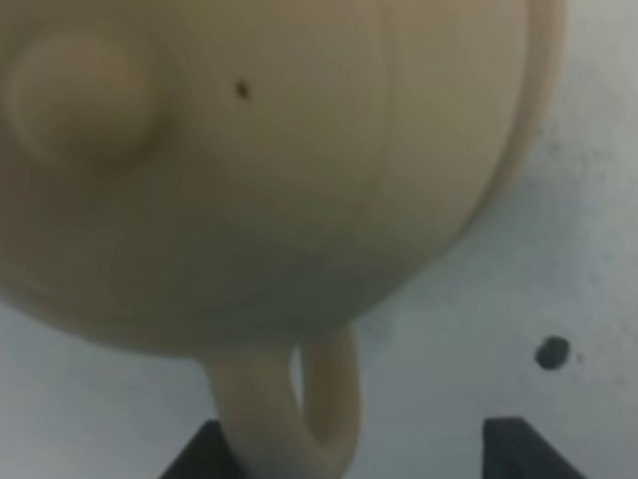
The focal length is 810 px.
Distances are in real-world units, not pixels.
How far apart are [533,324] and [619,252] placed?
0.072ft

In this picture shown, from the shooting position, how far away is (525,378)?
168 mm

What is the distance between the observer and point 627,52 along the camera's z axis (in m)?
0.141

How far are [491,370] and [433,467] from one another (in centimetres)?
2.7

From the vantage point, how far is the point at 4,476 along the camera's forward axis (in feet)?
0.623

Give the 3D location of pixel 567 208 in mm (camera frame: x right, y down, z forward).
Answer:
(47, -6, 152)

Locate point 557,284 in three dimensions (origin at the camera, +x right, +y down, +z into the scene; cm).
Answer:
(4.6, 0.9, 15.8)

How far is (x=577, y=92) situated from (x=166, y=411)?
0.352 ft

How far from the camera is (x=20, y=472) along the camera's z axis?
0.189 m

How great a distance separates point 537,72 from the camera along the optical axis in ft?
0.459

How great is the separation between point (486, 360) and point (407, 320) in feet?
0.059

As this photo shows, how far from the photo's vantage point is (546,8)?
0.445 ft

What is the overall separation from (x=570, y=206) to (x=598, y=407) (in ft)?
0.150

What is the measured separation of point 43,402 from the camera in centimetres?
18.1

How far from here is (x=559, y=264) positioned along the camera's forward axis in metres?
0.156

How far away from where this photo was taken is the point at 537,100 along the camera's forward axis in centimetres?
14.3

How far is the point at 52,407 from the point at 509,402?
0.324 feet

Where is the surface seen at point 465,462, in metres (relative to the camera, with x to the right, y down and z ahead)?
(0.032, 0.048, 0.177)
